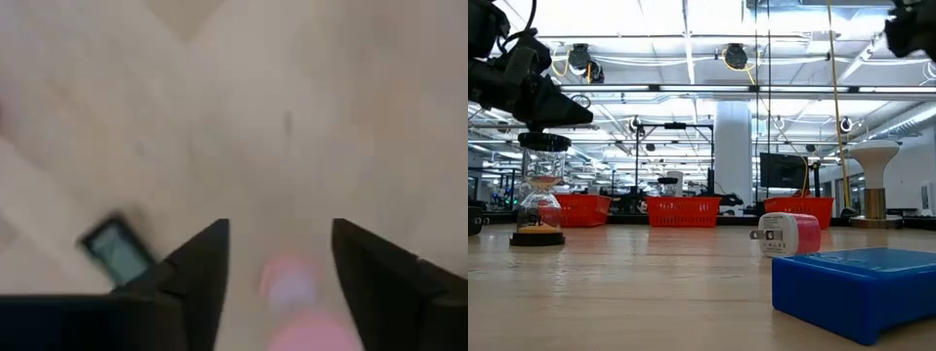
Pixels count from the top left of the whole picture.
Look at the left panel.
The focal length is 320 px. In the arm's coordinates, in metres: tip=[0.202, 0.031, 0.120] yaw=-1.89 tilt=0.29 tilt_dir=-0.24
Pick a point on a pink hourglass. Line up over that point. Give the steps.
Pink hourglass: pixel (291, 285)
Where the gripper would land: (269, 190)
Offset right in the picture ~ 0.017 m
Offset up in the picture ~ -0.072 m
Picture right, in the arm's axes = (cos(yaw), sin(yaw)) = (cos(-1.89), sin(-1.89)) = (-0.314, -0.949)
Picture up, in the arm's axes = (-sin(yaw), cos(yaw)) = (0.949, -0.314)
Move = offset right * picture right + offset up * picture up = 0.017 * (-0.314, -0.949) + (-0.072) * (0.949, -0.314) = (-0.074, 0.006) m
New position = tip + move = (0.202, 0.031) + (-0.074, 0.006) = (0.128, 0.037) m
Length of the move = sqrt((-0.074)**2 + 0.006**2) = 0.074 m
Already lined up (within 0.02 m)? 0.074 >= 0.02, so no
